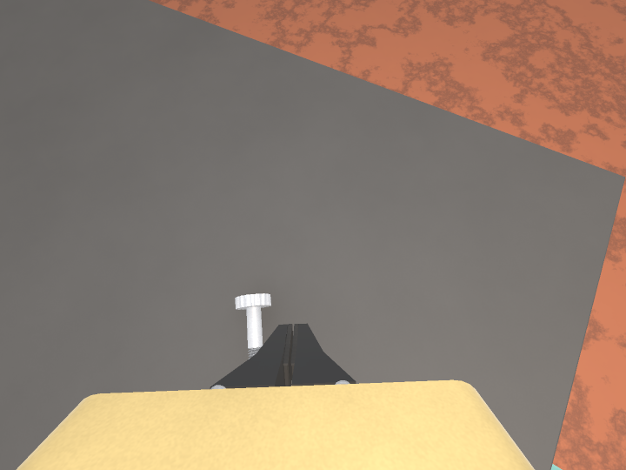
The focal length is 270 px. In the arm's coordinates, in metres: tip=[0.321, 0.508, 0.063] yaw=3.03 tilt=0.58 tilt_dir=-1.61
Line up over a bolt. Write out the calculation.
Bolt: at (253, 318)
Spot straight below the gripper: (299, 334)
Gap right in the image: about -0.023 m
Gap up in the image: about 0.009 m
Image right, in the arm's axes = (cos(yaw), sin(yaw)) = (cos(3.03), sin(3.03)) = (-0.994, 0.111)
Image up, in the arm's axes = (-sin(yaw), cos(yaw)) = (-0.111, -0.994)
Move = gap right * image right + gap up * image up = -0.023 * (-0.994, 0.111) + 0.009 * (-0.111, -0.994) = (0.022, -0.011) m
New position = tip + move = (0.321, 0.508) + (0.022, -0.011) = (0.343, 0.497) m
Distance to move = sqrt(0.022^2 + (-0.011)^2) = 0.025 m
Already lined up (within 0.02 m)? 0.025 >= 0.02, so no
